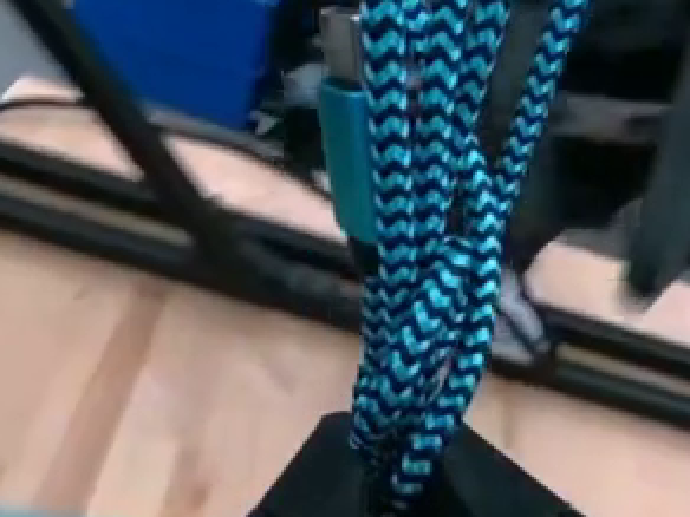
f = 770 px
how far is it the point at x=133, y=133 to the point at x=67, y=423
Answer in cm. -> 18.1
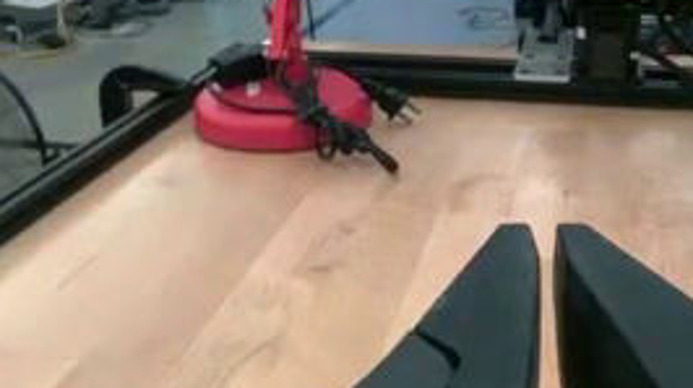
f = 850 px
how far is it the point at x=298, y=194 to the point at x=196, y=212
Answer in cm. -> 6.9
